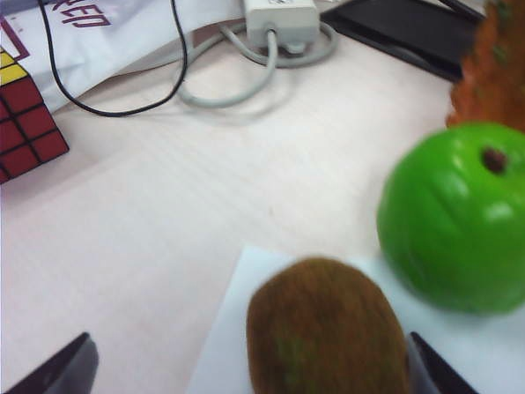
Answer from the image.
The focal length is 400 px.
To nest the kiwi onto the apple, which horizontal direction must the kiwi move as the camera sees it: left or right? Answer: Right.
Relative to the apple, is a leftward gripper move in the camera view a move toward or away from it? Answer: Away from.
